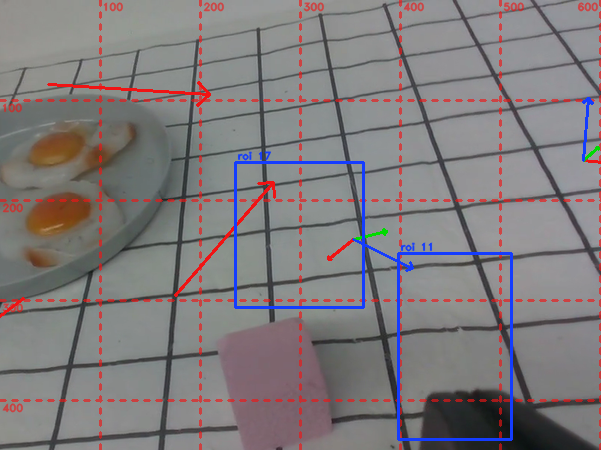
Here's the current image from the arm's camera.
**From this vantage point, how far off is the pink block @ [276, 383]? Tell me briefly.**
It's 24.4cm away.

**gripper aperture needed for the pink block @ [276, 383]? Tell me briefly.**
Close to 3.5cm.

